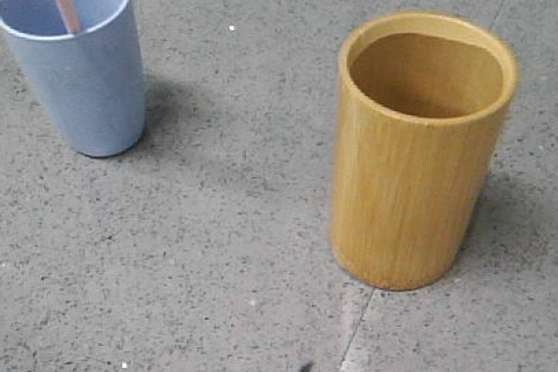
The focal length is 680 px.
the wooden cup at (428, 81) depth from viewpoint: 36 centimeters
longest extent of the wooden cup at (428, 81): 15 centimeters
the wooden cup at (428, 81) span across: 7 centimeters
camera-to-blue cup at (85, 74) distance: 39 centimeters
